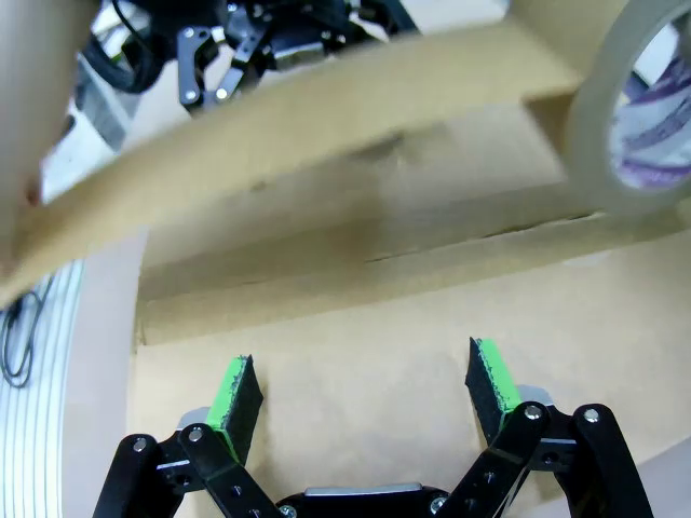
1. If I'm looking through this camera, how far away is pixel column 295, row 473? Roughly is fine. Tell me briefly.
Maybe 13 centimeters.
2. What depth does the camera see pixel column 54, row 162 at? Roughly is fine. Tell me briefly.
47 centimeters, roughly.
3. Which is at a greater distance from the camera, pixel column 217, row 247 or pixel column 341, row 372? Tell me briefly.
Probably pixel column 217, row 247.
4. How far from the camera would you say pixel column 354, row 356 is? Roughly is fine. Tell me briefly.
The depth is 15 centimeters.
5. How much distance separates the camera from pixel column 203, row 234? Roughly is fine. Tell me briefly.
Depth: 21 centimeters.
6. Estimate how far from the lens pixel column 618, row 327 is. Roughly is fine. Tell me briefly.
Maybe 14 centimeters.
7. Estimate the true distance between pixel column 217, row 247 and pixel column 618, row 327. Roughly is fine. Tell me briefly.
Somewhere around 20 centimeters.
